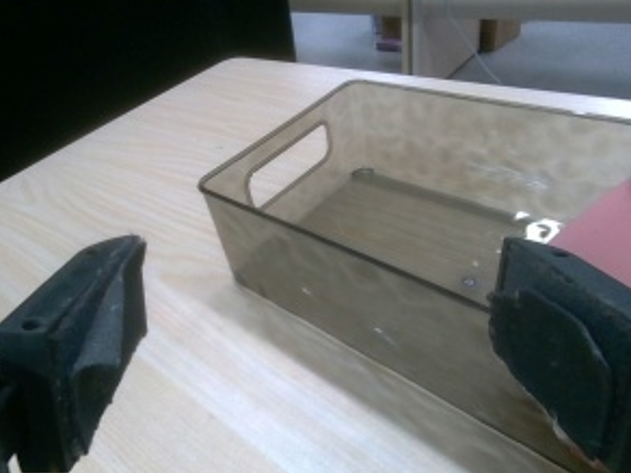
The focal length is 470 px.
pixel column 42, row 11 z-depth ... 84.8 centimeters.
pixel column 329, row 52 camera depth ... 249.0 centimeters.
viewer distance to pixel column 271, row 338 ... 27.0 centimeters.
pixel column 16, row 374 depth estimate ... 6.1 centimeters.
how much farther pixel column 575, row 232 is than pixel column 614, row 366 ... 9.4 centimeters.
